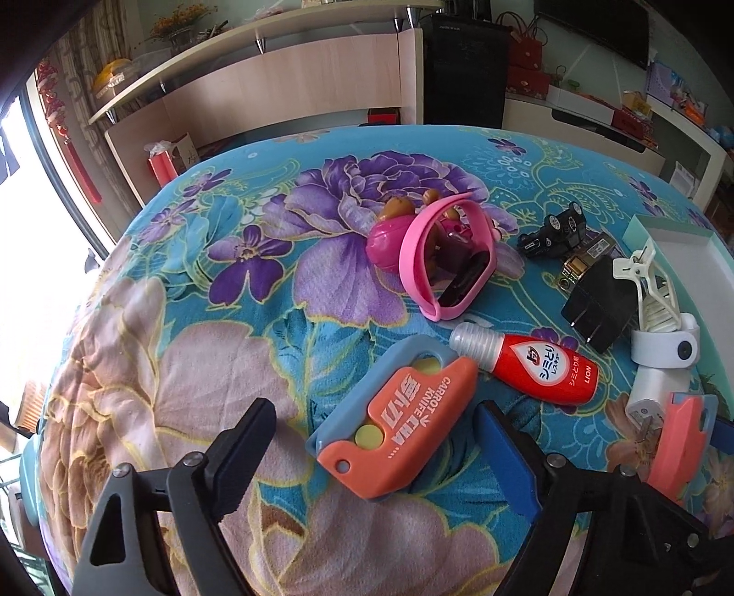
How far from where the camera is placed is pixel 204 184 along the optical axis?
10.47 inches

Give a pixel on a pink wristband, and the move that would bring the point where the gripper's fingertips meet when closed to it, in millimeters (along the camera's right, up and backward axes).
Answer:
[440, 261], offset (40, 71, -29)

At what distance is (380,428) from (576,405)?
0.327 ft

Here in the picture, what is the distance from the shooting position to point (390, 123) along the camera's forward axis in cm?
110.2

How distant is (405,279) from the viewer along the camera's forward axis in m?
0.131

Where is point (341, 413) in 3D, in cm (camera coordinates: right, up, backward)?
(-1.2, -3.4, -10.3)

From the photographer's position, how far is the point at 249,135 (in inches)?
48.47

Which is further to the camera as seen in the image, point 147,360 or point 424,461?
point 147,360

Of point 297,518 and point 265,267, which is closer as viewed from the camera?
point 297,518

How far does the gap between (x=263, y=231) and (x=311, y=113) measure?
1289 mm

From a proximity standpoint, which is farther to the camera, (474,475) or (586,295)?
(586,295)

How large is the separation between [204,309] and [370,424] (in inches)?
5.02

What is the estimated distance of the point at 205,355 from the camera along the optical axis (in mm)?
138

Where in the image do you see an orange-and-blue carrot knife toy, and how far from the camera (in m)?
(394, 417), 0.099 m

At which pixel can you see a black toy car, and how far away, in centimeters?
[555, 229], 14.1 centimeters

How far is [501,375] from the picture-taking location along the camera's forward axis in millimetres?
116

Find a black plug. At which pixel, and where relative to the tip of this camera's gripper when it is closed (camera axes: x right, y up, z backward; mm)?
[596, 307], offset (120, 43, 15)

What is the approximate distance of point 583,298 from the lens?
0.122 m

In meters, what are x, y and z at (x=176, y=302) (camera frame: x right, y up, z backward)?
(-0.132, 0.014, -0.157)

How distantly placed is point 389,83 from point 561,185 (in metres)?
1.187

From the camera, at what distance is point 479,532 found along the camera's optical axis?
3.36 inches

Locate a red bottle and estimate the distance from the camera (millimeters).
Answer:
[527, 366], 109 millimeters
